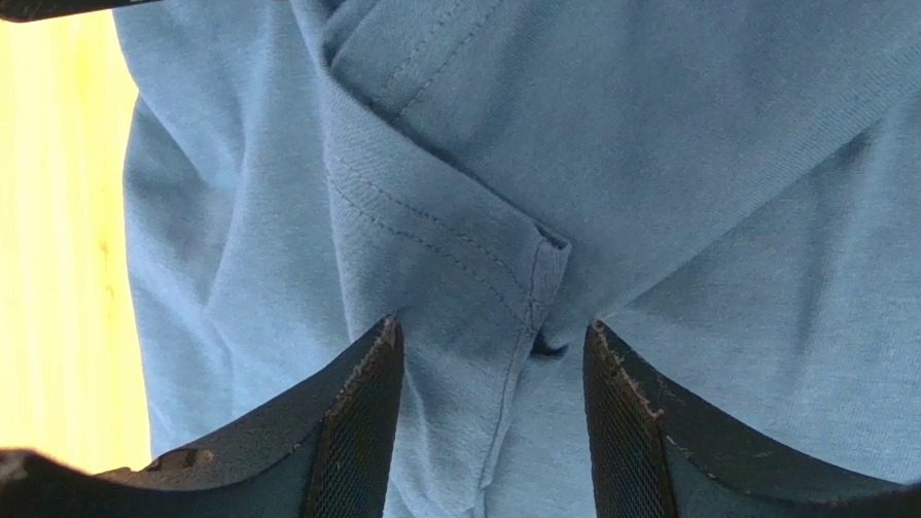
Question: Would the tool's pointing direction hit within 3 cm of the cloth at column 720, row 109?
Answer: no

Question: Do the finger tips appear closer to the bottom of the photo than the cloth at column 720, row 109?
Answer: yes

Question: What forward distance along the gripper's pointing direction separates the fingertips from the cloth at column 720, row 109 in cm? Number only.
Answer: 2.6

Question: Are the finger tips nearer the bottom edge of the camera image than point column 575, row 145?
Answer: yes

